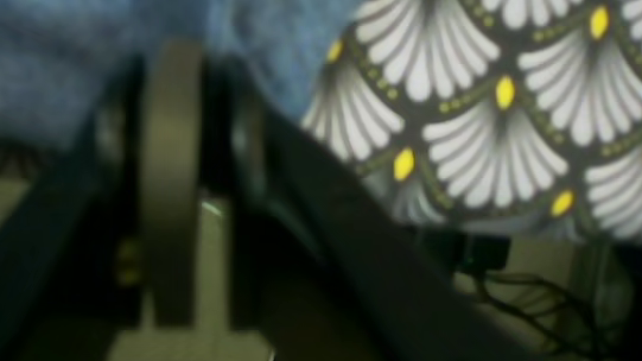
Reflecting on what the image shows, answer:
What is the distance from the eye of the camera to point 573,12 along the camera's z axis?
0.148 metres

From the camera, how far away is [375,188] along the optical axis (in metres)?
0.141

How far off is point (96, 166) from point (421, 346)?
48 millimetres

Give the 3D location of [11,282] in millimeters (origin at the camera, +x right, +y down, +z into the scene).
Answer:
(-33, 11, 65)

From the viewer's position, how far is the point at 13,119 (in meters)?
0.109

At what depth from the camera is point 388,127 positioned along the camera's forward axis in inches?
5.48

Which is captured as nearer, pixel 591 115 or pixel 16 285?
pixel 16 285

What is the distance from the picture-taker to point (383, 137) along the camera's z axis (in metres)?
0.139

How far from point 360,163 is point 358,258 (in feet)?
0.213

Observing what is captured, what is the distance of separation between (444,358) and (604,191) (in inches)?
4.31

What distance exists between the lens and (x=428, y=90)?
0.463ft

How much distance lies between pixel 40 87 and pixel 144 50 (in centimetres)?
2.0

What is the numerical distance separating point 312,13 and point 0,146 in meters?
0.065

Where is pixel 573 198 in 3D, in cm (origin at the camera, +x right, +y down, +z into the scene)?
(5.5, 0.4, 15.7)

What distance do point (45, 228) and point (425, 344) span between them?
44 mm

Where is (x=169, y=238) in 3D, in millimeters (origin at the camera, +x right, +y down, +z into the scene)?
(-22, 8, 91)

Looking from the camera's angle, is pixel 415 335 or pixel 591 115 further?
pixel 591 115

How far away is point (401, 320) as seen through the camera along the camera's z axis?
0.067 m

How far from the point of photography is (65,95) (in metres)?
0.110

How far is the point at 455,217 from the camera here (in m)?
0.150
